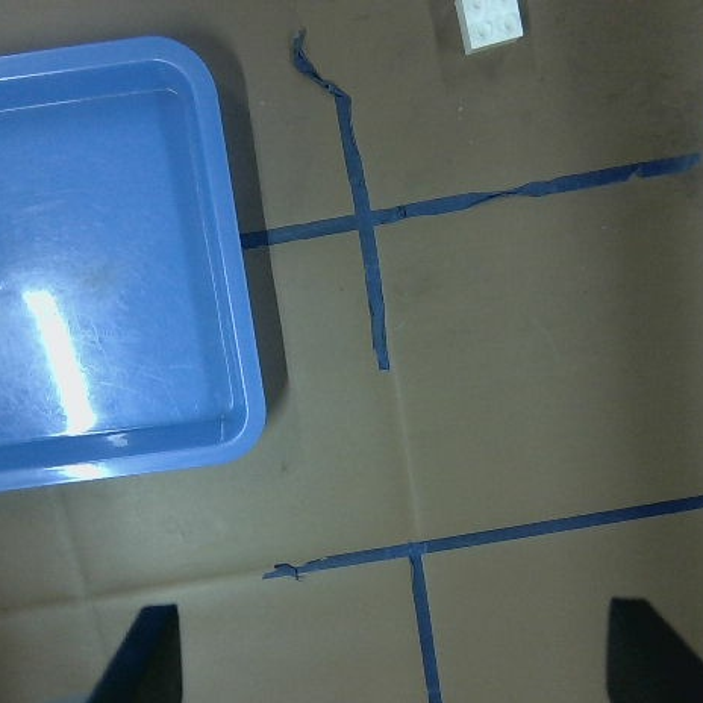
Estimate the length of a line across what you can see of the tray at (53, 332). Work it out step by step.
Real size ≈ 26.3 cm
Edges: (8, 57), (60, 483)
Apparent size = sqrt((60 - 8)^2 + (483 - 57)^2) = 429 px
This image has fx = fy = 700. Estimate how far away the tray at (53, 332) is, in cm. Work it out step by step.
Distance = focal length * real size / apparent size = 700 * 26.3 / 429 = 42.9 cm
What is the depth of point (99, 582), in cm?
51.9
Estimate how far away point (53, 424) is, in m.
0.487
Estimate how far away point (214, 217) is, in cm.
42.9
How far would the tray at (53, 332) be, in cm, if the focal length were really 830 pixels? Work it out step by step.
Distance = focal length * real size / apparent size = 830 * 26.3 / 429 = 50.9 cm
